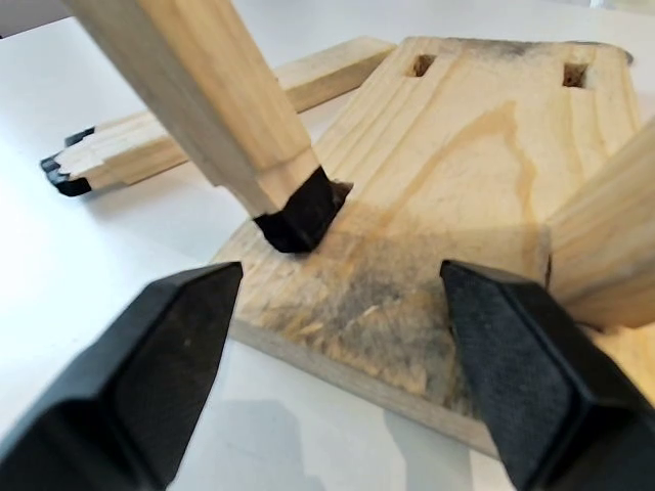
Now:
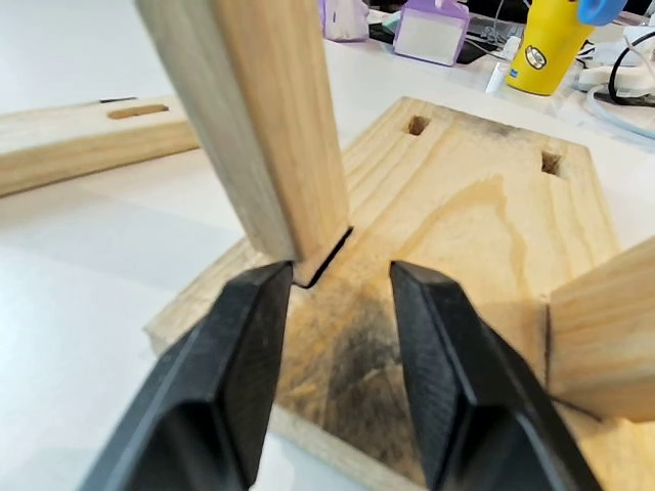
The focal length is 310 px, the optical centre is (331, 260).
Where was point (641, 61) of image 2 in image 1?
out of view
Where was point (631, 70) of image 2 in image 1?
out of view
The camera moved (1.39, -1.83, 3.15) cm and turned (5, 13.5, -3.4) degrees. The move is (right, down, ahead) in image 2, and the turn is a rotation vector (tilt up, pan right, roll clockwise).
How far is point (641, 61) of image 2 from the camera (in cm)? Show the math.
Match in image 1: out of view, so can't triangulate
Depth ≈ 41.5 cm
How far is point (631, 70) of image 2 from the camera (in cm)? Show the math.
Match in image 1: out of view, so can't triangulate
Depth ≈ 40.1 cm
